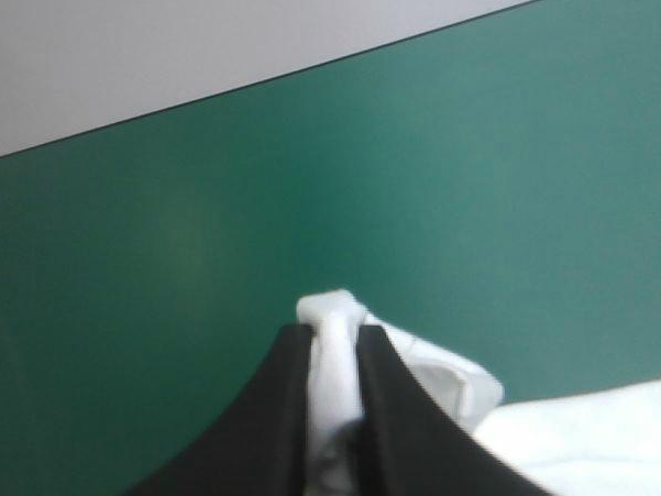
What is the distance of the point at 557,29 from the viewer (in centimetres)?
32.6

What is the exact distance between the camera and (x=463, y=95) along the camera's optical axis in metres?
0.326

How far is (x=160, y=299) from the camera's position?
0.328 m

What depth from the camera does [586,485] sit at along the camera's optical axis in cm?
24.5

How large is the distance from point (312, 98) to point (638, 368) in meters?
0.237

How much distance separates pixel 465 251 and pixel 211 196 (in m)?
0.161

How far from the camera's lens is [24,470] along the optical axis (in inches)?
12.20

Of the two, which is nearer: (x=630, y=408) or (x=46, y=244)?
(x=630, y=408)

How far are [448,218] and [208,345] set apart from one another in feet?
0.502

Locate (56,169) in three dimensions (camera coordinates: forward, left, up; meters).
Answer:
(0.380, 0.190, 0.055)

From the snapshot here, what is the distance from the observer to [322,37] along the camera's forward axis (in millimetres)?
358

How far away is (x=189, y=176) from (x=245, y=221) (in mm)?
54

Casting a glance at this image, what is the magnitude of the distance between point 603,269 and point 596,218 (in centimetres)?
2.8

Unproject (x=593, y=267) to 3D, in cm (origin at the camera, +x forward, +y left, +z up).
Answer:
(27.9, -13.3, -1.0)

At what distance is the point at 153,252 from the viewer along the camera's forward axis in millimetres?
340

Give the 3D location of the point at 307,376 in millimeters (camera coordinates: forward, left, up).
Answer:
(102, 4, -24)

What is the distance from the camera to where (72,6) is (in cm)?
41.5

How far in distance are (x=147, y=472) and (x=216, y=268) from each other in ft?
0.373

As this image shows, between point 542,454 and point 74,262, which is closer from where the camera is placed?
point 542,454

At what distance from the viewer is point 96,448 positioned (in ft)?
1.003
